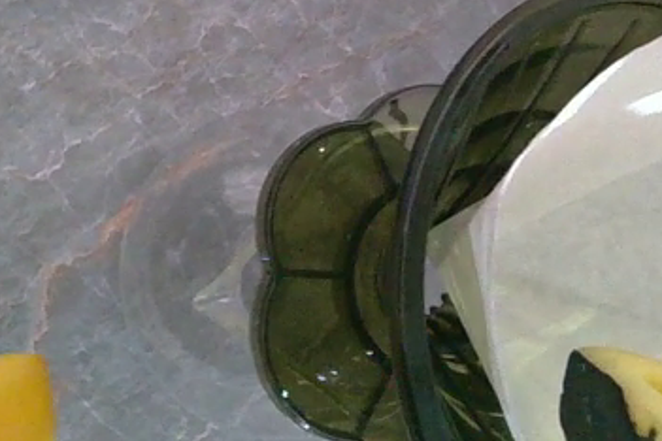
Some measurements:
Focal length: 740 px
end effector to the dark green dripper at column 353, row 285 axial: 6.9 cm
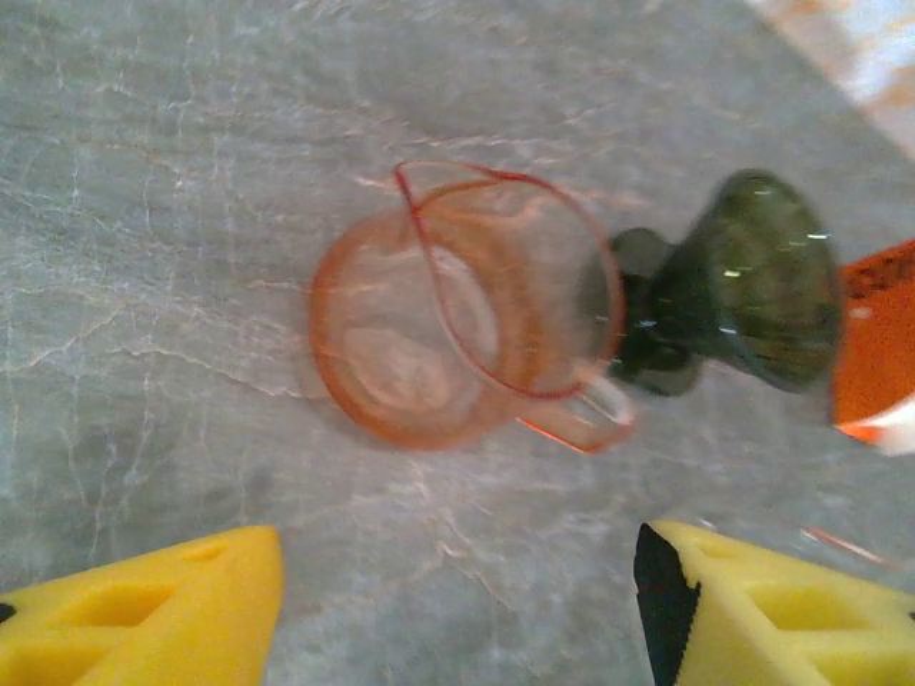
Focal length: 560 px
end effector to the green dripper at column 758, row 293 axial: 21.4 cm
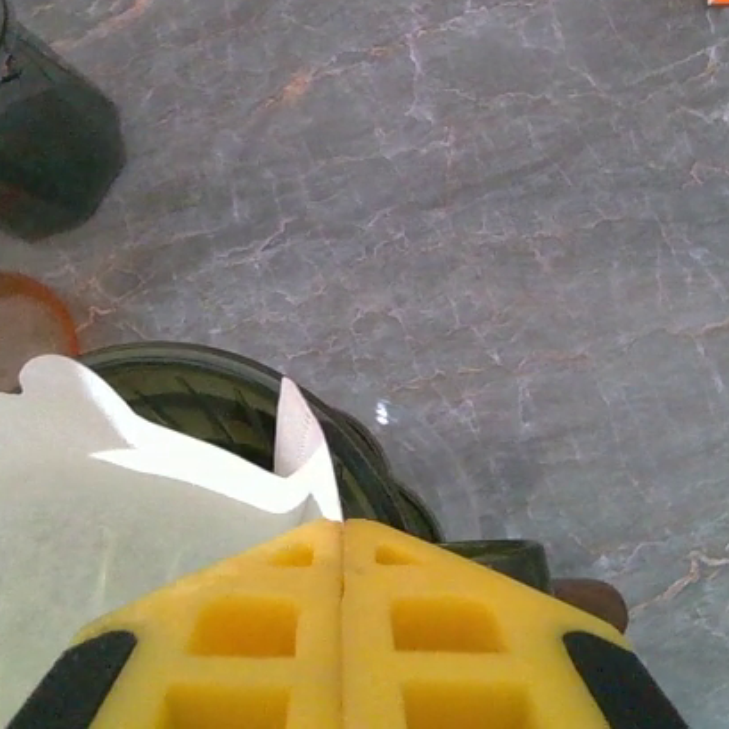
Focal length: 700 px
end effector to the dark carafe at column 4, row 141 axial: 22.2 cm
